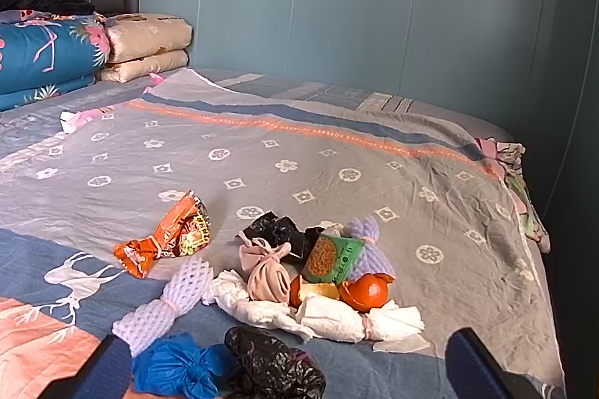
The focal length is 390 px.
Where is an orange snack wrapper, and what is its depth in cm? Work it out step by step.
Pixel: (183, 232)
Endpoints: (127, 270), (206, 211)
Apparent size = sqrt((206 - 127)**2 + (270 - 211)**2) = 99 px
Physical size ~ 13.1 cm
Depth = focal length * physical size / apparent size = 390 * 13.1 / 99 = 51.6 cm
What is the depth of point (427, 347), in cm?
39.2
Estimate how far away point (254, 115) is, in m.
1.05
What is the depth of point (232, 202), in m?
0.67
